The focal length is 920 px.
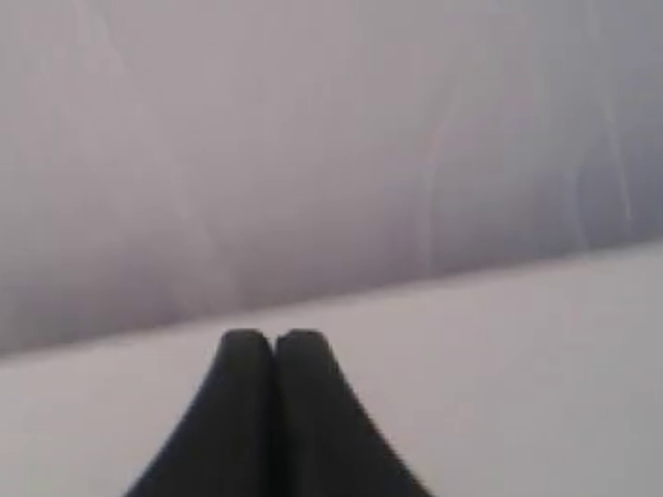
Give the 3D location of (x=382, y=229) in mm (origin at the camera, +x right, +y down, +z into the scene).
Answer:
(38, -14, 703)

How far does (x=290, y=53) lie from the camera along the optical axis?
603mm

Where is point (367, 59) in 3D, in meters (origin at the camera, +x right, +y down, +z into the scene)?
(0.024, -0.126, 0.607)

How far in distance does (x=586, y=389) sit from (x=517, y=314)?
0.086m

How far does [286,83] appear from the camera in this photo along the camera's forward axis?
617 mm

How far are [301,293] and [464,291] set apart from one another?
127 millimetres

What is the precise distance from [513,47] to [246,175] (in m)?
0.206

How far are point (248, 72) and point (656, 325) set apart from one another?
0.317 meters

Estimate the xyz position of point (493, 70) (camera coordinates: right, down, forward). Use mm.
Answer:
(107, -118, 615)

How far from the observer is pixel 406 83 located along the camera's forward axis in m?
0.620

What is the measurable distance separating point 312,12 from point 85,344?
35.3cm

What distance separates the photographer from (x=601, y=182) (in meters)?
0.678

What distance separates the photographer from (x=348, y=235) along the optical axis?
0.706 meters

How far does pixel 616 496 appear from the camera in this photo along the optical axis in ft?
1.761

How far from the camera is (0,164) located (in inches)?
25.93

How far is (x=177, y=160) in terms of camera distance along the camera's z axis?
2.155 feet

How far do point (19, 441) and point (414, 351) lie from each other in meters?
0.297

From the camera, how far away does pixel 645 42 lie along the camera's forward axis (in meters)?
0.603
